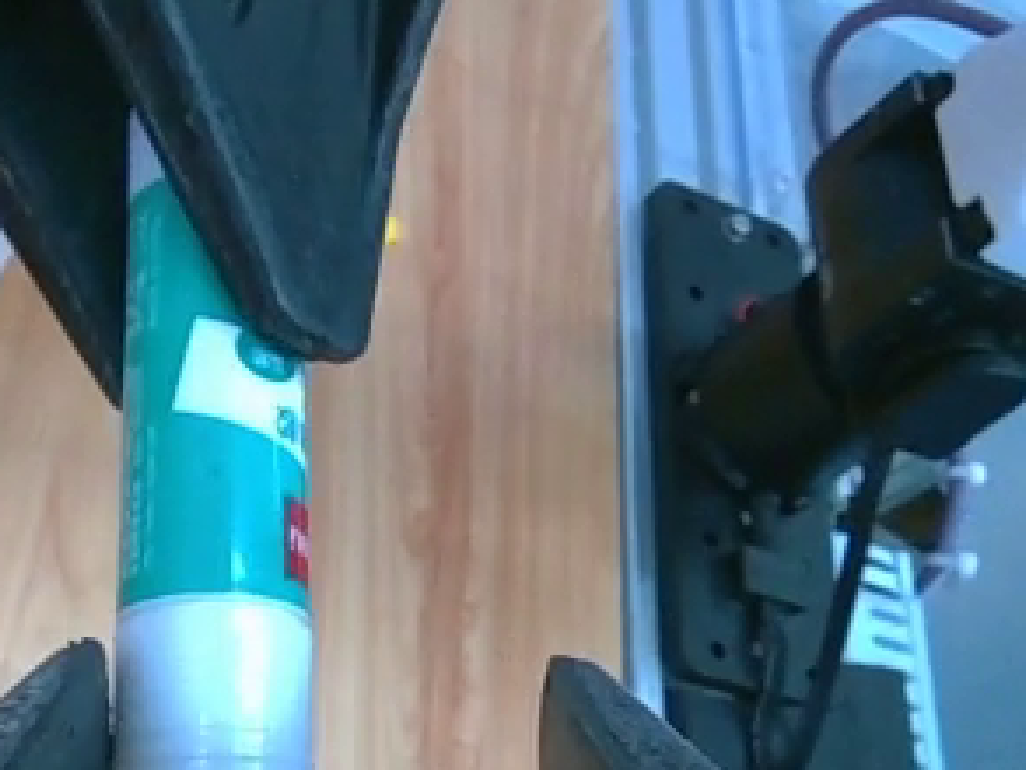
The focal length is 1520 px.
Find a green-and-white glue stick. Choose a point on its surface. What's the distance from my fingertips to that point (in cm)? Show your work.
Where the fingertips would meet: at (324, 689), depth ≈ 14.9 cm
Green-and-white glue stick: at (215, 586), depth ≈ 14.5 cm
Ahead = object depth - fingertip depth = 14.5 - 14.9 = -0.4 cm
Right of the fingertips ≈ -1.0 cm
Down from the fingertips ≈ -1.0 cm
Total distance = √(ahead² + right² + down²) = √((-0.4)² + (-1.0)² + (-1.0)²) = 1.5 cm
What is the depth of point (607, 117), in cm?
58.5
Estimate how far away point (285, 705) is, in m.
0.144
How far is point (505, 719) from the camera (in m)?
0.451
